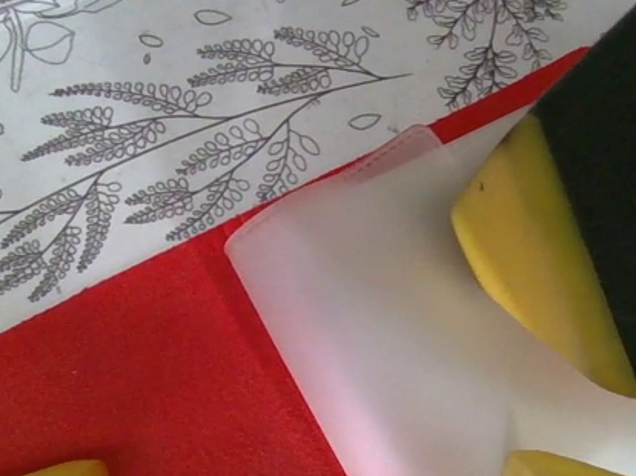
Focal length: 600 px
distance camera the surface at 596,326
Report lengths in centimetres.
Approximately 6.9 cm.
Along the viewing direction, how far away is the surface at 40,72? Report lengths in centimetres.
Roughly 11.2 cm from the viewpoint.
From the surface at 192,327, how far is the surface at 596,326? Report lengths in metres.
0.064 m
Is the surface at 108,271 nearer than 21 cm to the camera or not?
yes
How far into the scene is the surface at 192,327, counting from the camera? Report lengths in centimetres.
The depth is 10.4 cm.
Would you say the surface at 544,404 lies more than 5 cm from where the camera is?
yes
